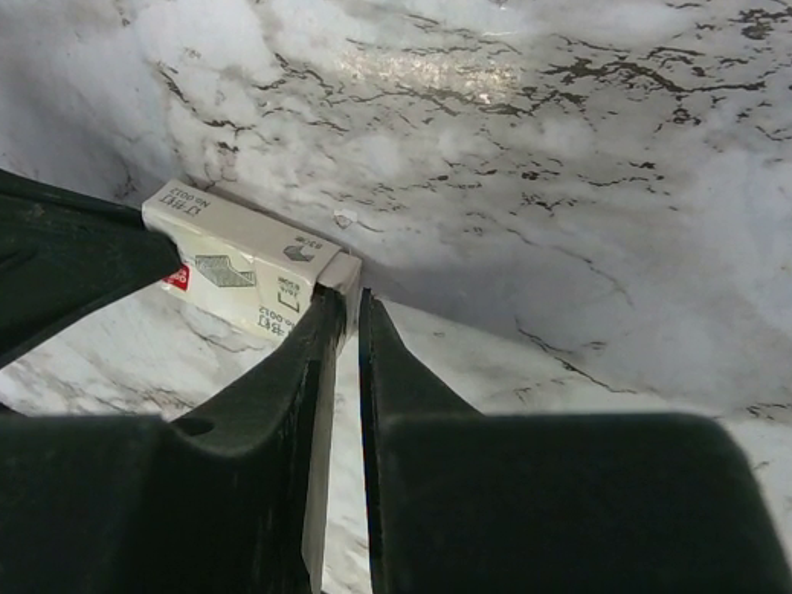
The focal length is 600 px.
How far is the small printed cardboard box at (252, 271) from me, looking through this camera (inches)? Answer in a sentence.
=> The small printed cardboard box at (252, 271) is at a depth of 6.2 inches.
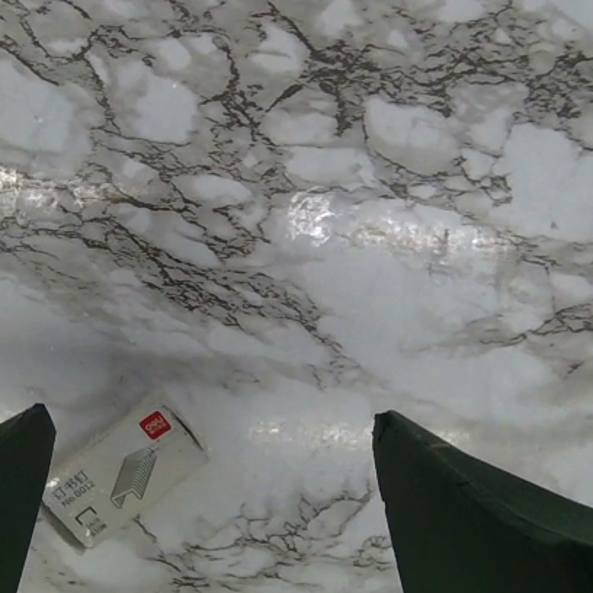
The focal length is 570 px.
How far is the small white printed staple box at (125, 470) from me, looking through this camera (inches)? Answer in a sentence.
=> The small white printed staple box at (125, 470) is at a depth of 7.8 inches.
